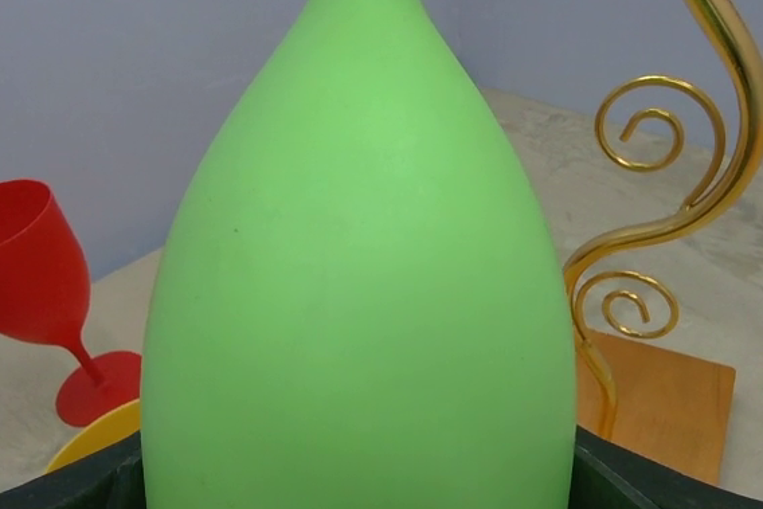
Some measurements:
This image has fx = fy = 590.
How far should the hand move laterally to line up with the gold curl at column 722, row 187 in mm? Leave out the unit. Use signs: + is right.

121

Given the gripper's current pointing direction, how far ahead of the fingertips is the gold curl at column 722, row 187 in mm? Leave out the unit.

80

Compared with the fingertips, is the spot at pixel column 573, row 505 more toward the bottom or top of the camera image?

bottom

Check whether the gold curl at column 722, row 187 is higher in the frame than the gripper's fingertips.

yes

